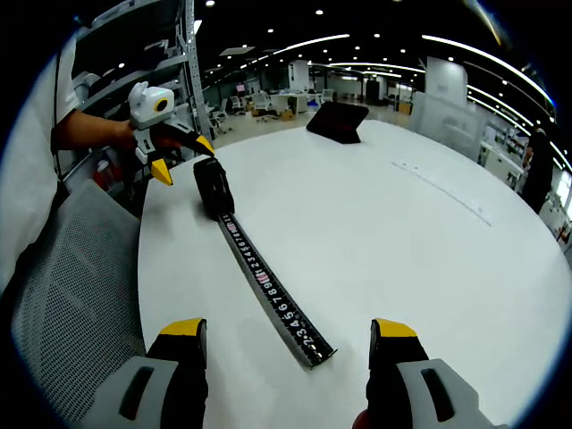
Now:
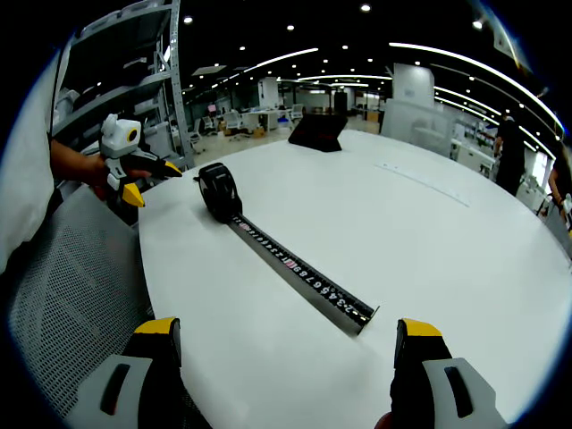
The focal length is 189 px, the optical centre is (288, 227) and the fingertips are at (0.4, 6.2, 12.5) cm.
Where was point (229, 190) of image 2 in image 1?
[218, 188]
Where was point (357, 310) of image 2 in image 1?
[316, 344]
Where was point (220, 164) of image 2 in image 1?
[215, 161]
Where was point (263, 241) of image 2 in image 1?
[243, 247]
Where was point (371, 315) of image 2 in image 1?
[329, 354]
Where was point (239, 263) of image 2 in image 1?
[218, 267]
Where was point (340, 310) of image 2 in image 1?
[297, 342]
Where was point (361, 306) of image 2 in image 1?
[321, 342]
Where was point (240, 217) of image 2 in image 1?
[230, 216]
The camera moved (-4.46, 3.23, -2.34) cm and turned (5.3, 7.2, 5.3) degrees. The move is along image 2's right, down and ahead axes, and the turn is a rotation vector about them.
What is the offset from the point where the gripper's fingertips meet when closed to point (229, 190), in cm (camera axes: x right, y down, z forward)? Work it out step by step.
Match in image 1: (218, 188)
Lens distortion: small
Without the rotation = (218, 188) rotated by (-5.3, -7.2, -5.3) degrees = (188, 212)
Shift in x = 188 - 229 = -41 px
Pixels from centre = 188 - 288 = -100 px
Depth = (focal length * move right - pixels from centre * move ahead) / shift = (189 * (-4.46) - (-100) * (-2.34)) / (-41) = (-842.94 - 234) / (-41) = -1076.94 / (-41) = 26.3 cm
Right of the camera ~ -8.6 cm
Down from the camera ~ -5.3 cm
From the fingertips = (right, down, depth) - fingertips = (-8.6, -5.3, 26.3) - (0.4, 6.2, 12.5) = (-9.0, -11.5, 13.8) cm
If I closed now, would that point be between the fingertips? no
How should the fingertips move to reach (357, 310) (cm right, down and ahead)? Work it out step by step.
Match in image 1: (316, 344)
Lens distortion: too large to triangulate
Depth ~ 14.5 cm
Right of the camera ~ 5.9 cm
Down from the camera ~ 7.2 cm
From the fingertips = (right, down, depth) - fingertips = (5.9, 7.2, 14.5) - (0.4, 6.2, 12.5) = (5.5, 1.0, 2.0) cm
If I closed now, would that point be between the fingertips? no
